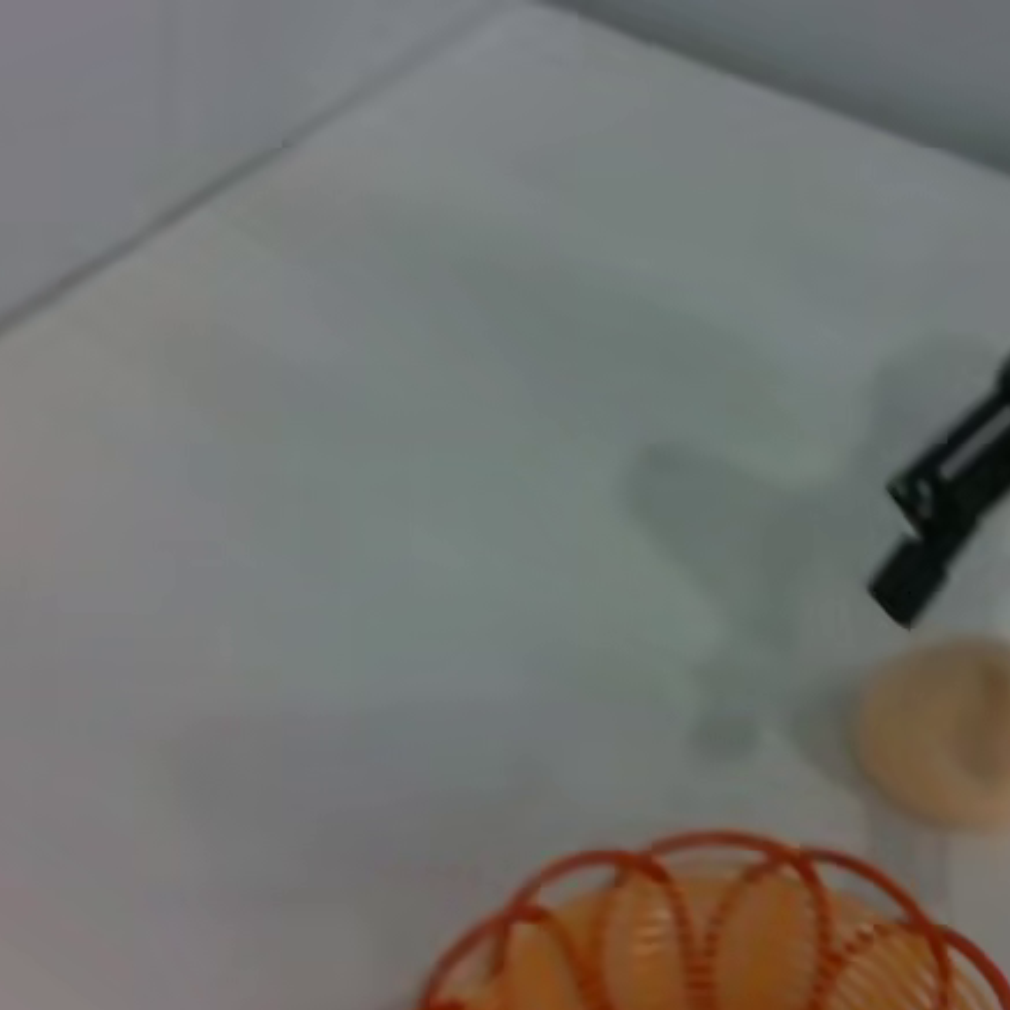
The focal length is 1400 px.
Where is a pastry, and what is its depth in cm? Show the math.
Position in the image: (960, 731)
Opposite edges: (927, 643), (990, 833)
Apparent size = √((990 - 927)² + (833 - 643)²) = 200 px
True size ≈ 5.9 cm
Distance = focal length · true size / apparent size = 1400 · 5.9 / 200 = 41.3 cm
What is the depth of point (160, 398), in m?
0.475
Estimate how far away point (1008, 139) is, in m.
0.793
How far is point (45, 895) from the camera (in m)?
0.332
